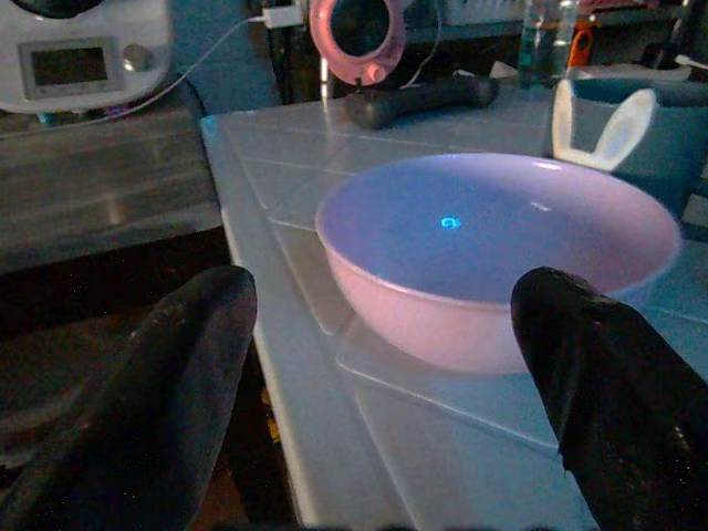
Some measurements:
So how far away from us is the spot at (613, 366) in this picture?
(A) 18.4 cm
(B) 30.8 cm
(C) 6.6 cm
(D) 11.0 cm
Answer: C
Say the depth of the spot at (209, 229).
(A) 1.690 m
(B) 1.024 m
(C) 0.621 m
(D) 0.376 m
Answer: D
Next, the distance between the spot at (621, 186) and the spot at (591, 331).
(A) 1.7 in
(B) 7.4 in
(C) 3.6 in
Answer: B
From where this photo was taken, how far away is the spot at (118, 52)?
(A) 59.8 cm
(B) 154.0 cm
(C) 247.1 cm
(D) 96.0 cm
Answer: A
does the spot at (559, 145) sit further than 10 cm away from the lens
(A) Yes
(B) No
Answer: A
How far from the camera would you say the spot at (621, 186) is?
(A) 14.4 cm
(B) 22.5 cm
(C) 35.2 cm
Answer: B
